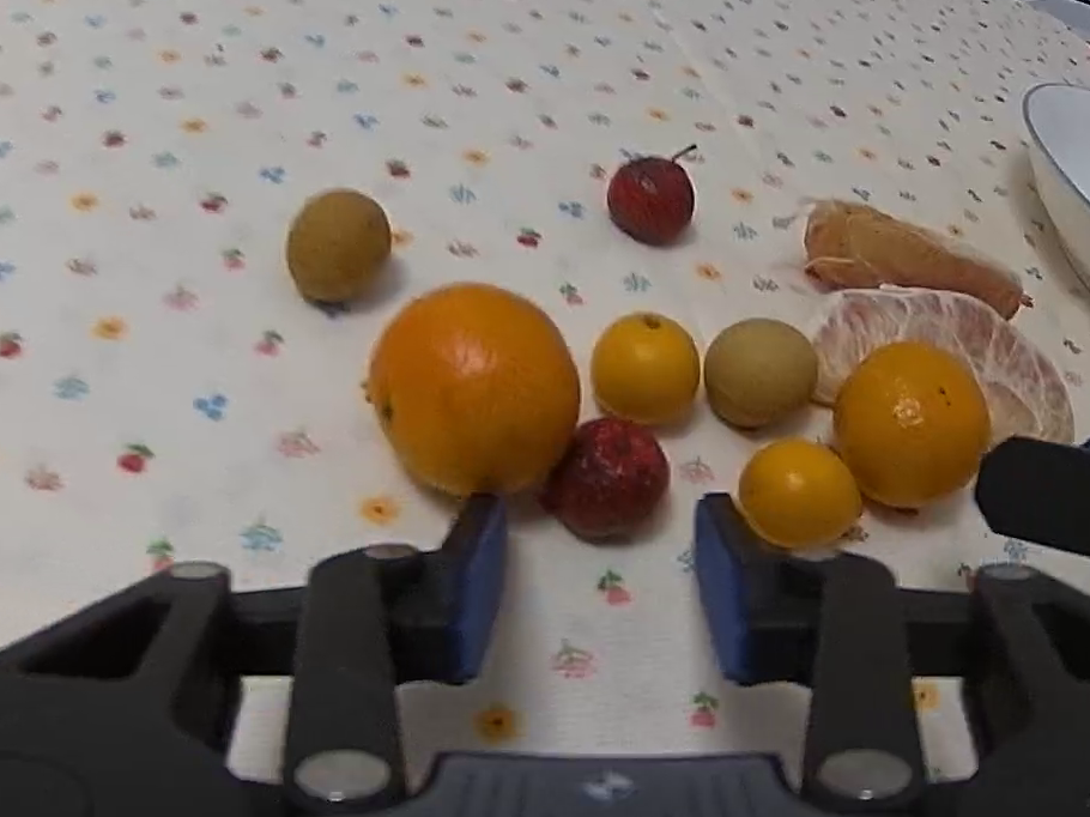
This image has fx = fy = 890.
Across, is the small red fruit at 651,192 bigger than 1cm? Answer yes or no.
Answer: yes
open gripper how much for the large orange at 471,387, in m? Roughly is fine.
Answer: 0.04m
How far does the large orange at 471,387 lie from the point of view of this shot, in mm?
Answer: 161mm
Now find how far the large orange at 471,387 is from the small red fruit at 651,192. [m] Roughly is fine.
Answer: 0.11m
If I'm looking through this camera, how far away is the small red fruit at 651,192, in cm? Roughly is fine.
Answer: 26cm
